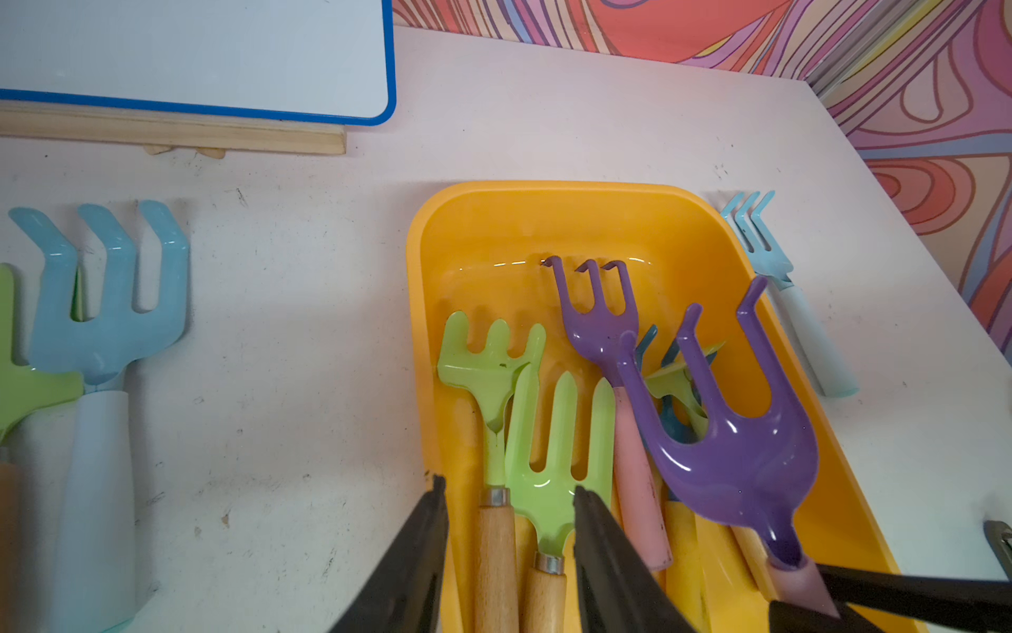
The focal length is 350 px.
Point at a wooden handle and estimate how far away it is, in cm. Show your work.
Position in the image: (546, 585)
Opposite edges: (525, 600), (564, 604)
Size in the image = √((564 - 525)² + (604 - 600)²) = 39 px
Real size ≈ 2.3 cm
Depth = focal length · real size / size in the image = 350 · 2.3 / 39 = 20.6 cm
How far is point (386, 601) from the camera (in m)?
0.06
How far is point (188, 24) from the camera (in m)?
0.19
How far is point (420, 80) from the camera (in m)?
0.35
